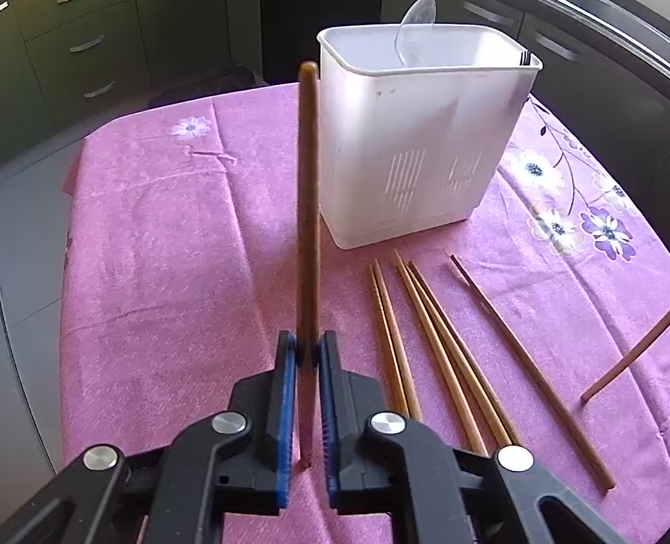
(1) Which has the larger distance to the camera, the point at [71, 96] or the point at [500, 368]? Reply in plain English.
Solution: The farther one is the point at [71, 96].
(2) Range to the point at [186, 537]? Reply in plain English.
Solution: I'd estimate 5.1 cm.
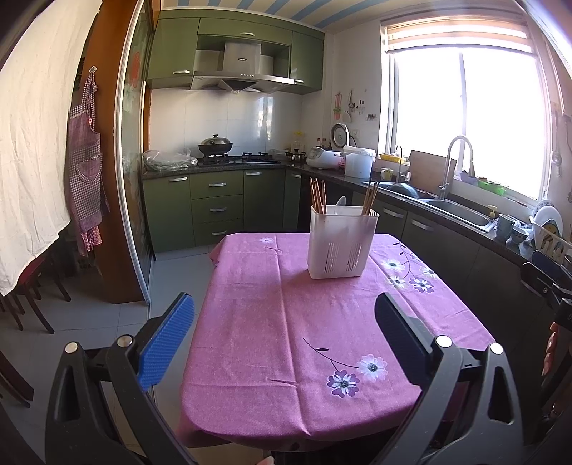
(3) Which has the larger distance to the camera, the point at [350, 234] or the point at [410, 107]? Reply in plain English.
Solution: The farther one is the point at [410, 107].
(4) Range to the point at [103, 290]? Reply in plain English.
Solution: I'd estimate 127.1 cm.
